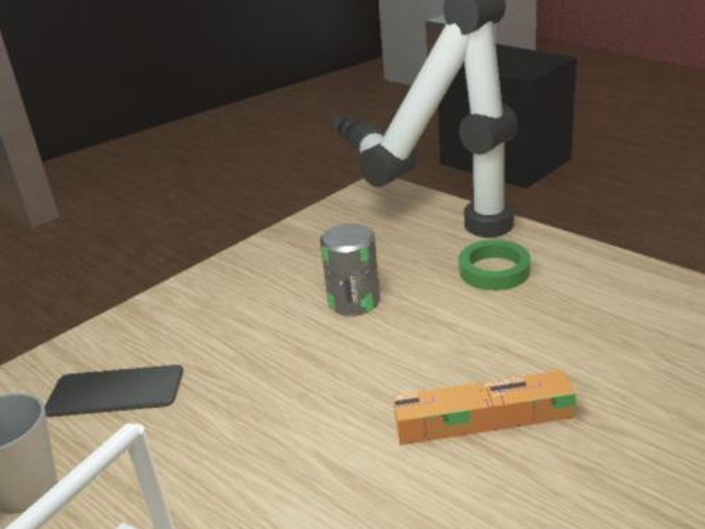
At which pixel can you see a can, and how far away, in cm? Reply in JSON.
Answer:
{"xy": [351, 268], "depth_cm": 102.5}

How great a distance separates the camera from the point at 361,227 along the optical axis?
1.057 meters

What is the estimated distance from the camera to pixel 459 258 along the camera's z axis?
1127 millimetres

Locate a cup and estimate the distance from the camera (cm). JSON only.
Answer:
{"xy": [13, 463], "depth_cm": 79.1}

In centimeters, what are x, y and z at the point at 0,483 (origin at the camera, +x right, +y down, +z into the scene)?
(-33.8, 21.2, 80.1)

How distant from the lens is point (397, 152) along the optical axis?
3.840 ft

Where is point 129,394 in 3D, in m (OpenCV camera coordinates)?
(-0.263, 0.154, 0.963)

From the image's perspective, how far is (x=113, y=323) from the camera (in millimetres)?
1114

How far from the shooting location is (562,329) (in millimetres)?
995

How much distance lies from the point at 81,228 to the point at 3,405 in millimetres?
2055

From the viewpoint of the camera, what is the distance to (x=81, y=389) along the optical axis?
3.217 ft

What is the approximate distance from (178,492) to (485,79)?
2.246 feet

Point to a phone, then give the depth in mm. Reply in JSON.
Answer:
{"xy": [114, 391], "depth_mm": 971}

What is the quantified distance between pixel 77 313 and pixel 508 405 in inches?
69.91

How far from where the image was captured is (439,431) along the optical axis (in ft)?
2.766

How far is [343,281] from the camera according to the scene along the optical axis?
103.7 centimetres
